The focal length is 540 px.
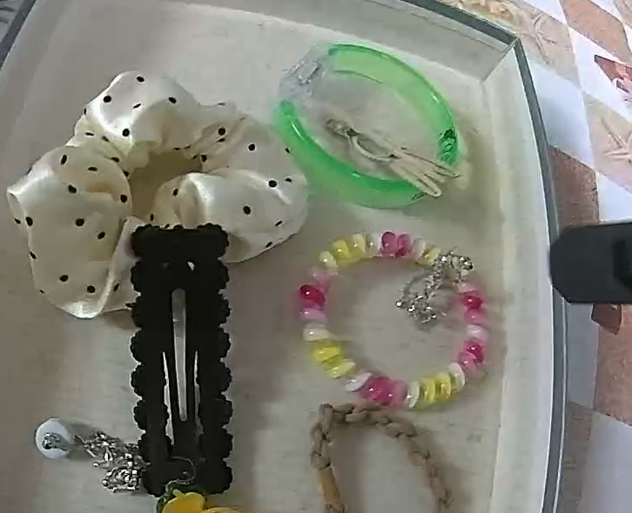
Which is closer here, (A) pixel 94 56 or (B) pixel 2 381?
(B) pixel 2 381

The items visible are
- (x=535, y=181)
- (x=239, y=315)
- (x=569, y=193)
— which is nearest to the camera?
(x=239, y=315)

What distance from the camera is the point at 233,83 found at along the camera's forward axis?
21.9 cm

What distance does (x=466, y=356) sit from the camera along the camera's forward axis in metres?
0.191

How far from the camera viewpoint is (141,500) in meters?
0.146

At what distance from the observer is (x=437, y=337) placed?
0.638 ft

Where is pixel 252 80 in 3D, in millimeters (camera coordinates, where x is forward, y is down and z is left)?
(222, -76, 23)

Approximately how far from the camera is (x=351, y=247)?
0.626ft

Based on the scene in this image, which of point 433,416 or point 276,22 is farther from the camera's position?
point 276,22

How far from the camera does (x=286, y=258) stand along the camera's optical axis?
0.188 metres

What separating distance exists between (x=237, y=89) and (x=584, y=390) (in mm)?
194

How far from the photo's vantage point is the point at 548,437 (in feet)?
0.542

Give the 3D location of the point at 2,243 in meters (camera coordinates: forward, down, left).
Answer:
(0.166, -0.009, 0.108)

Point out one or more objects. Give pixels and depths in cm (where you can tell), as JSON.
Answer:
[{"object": "silver earring", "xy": [97, 455], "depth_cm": 14.6}, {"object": "braided tan bracelet", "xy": [384, 489]}, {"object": "green bangle", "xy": [375, 124]}, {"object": "polka-dot scrunchie", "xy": [140, 185], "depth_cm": 16.5}, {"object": "long black hair clip", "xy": [179, 368], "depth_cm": 15.2}]

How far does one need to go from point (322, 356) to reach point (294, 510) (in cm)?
5.1

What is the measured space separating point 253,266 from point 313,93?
0.291 feet

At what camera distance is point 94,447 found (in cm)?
14.6

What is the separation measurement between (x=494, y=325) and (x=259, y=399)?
3.97 inches
